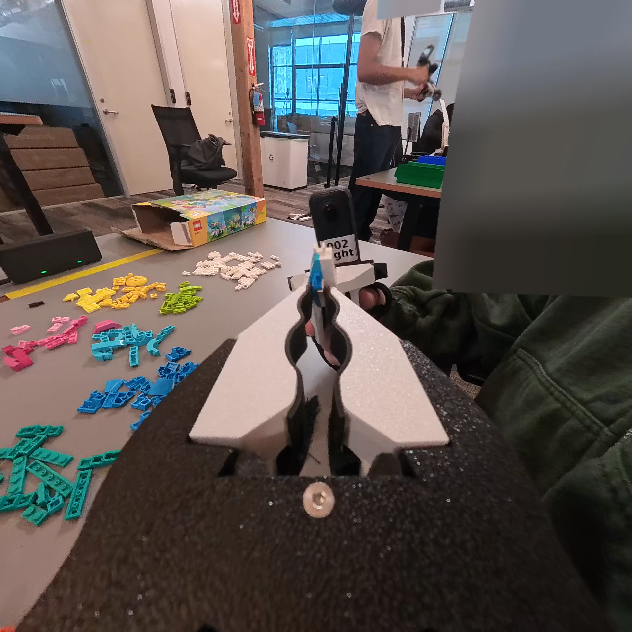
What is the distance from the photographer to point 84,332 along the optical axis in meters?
0.34

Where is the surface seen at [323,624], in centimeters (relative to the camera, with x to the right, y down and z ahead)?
(0.1, 4.3, 3.7)

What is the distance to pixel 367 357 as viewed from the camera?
87 millimetres

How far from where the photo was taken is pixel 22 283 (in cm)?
42.4

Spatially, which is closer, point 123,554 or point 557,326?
point 123,554

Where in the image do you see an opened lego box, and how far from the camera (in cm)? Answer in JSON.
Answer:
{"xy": [205, 219], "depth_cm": 58.0}

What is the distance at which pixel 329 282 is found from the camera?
0.471 ft

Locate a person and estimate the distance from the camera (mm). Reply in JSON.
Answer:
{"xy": [376, 102], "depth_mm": 1712}

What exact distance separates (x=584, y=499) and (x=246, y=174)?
410.9cm

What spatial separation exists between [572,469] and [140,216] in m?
0.79

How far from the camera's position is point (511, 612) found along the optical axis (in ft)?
0.12

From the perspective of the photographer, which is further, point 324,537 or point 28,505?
point 28,505

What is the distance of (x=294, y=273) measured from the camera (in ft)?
1.68

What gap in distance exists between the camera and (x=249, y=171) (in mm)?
3503

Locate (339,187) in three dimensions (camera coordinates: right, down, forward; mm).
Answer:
(25, -132, 273)

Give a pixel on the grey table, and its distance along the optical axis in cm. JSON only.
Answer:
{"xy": [273, 232], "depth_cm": 69.4}

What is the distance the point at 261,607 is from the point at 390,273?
0.54 m

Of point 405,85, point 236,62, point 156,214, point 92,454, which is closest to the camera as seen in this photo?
point 92,454

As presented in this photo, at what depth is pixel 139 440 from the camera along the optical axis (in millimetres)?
63

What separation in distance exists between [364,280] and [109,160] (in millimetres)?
4459
